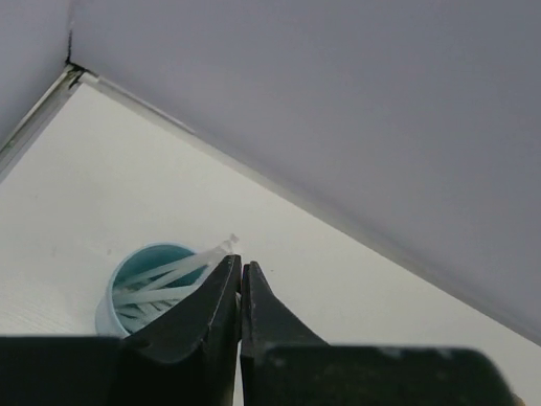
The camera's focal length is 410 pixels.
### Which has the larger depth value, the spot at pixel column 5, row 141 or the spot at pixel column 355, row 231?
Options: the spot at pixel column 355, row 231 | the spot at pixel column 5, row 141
the spot at pixel column 355, row 231

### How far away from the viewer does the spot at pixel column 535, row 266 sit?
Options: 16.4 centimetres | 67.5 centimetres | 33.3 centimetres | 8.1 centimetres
67.5 centimetres

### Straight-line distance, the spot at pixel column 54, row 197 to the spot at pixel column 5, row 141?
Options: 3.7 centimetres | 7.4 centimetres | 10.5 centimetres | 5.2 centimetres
10.5 centimetres

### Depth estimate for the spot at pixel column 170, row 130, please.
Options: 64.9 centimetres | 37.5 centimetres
64.9 centimetres

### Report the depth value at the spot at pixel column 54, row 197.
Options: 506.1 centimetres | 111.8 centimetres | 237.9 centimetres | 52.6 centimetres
52.6 centimetres

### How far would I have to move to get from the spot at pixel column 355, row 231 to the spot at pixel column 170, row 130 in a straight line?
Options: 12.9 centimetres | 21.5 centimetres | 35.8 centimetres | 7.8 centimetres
35.8 centimetres

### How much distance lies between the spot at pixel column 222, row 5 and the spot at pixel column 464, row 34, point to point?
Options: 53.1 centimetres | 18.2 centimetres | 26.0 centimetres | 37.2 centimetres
26.0 centimetres

